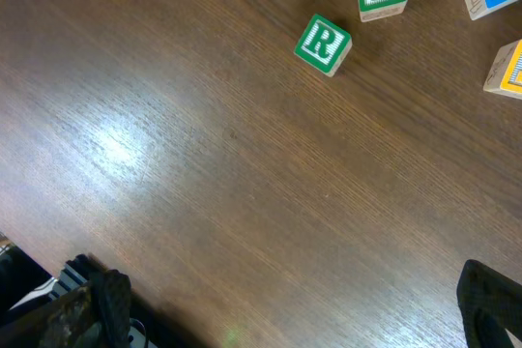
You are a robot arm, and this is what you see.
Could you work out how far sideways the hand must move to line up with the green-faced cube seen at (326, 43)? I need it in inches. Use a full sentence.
The lateral move that lines the hand up with the green-faced cube seen at (326, 43) is 1.1in to the right.
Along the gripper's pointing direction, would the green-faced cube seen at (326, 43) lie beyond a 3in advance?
Yep.
